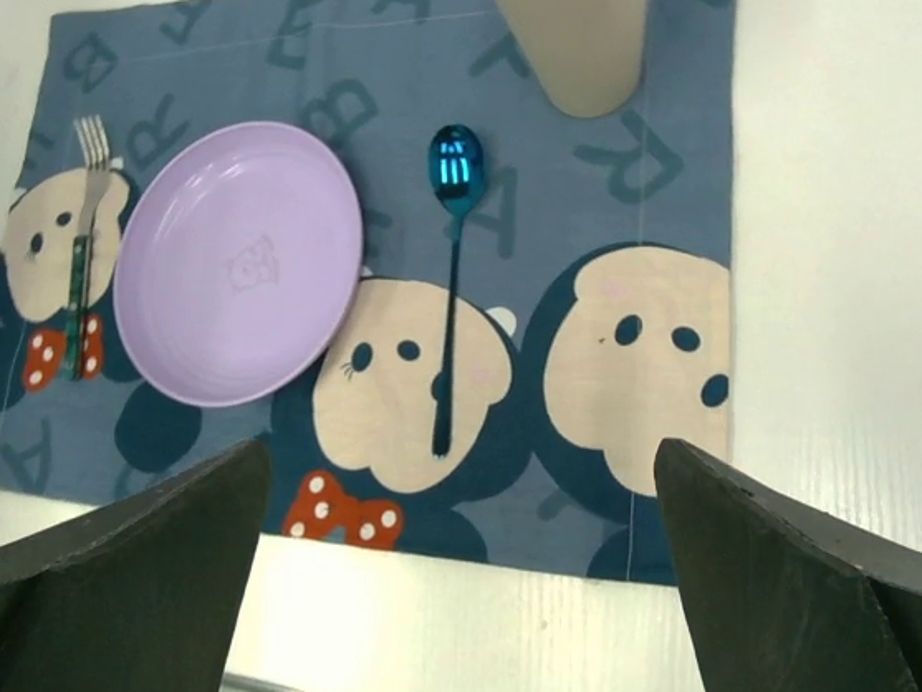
- left or right to line up w/ the beige cup @ (573, 15)? Tell me briefly.
- Right!
- Still short of the beige cup @ (573, 15) after the jaws advance 360 mm straight ahead?
- nope
- Please say distance from gripper finger tip until the dark glossy spoon @ (456, 153). Use mm. Tell me briefly.
- The fingertips are 292 mm from the dark glossy spoon @ (456, 153).
